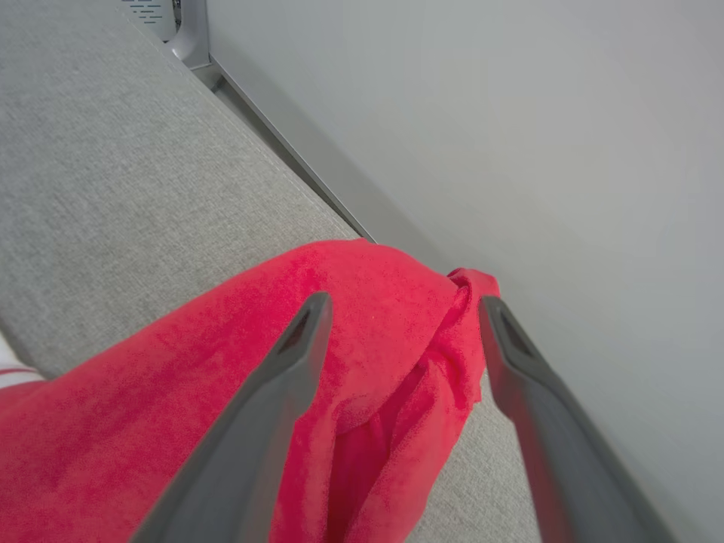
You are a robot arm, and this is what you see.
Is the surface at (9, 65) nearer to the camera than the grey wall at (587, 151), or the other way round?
the surface at (9, 65)
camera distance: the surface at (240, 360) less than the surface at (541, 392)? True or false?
false
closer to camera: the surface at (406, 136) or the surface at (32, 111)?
the surface at (32, 111)
